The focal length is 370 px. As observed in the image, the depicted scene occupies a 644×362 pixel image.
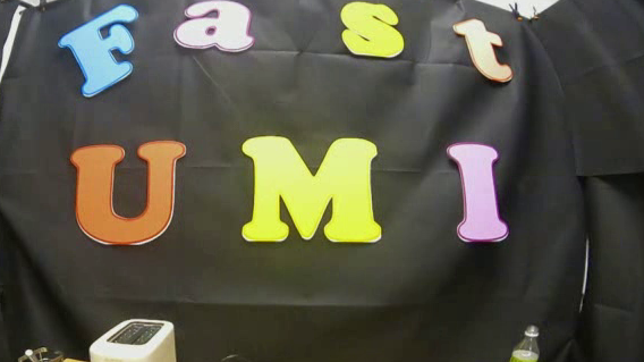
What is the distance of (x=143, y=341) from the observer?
506 mm

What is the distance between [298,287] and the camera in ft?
2.664

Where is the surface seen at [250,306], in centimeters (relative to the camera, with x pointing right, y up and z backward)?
(-16.0, -32.8, -77.6)

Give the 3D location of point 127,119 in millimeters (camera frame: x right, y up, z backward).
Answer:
(-473, 200, -820)

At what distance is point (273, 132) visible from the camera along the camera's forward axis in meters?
0.894

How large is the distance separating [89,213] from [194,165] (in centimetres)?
29.5

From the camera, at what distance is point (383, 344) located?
0.819 metres

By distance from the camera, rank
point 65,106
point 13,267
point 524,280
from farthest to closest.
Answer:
1. point 524,280
2. point 65,106
3. point 13,267

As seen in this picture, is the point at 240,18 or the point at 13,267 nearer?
the point at 13,267

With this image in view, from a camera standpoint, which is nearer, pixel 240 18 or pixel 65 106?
pixel 65 106

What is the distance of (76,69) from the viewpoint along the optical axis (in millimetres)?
821

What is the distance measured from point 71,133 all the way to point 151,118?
0.220 metres

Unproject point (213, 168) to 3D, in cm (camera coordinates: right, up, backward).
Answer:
(-25.3, 3.8, -83.8)

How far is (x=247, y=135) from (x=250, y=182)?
0.135 m

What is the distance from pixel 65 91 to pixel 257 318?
868 millimetres

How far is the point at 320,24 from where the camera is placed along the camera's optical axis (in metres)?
1.009

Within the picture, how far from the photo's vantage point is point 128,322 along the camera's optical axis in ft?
1.925

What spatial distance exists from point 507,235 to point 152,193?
0.962m

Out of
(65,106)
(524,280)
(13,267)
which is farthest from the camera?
(524,280)

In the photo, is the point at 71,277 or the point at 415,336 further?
the point at 415,336

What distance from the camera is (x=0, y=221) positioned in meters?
0.662

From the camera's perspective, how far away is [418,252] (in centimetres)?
89.0

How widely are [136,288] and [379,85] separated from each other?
884 millimetres
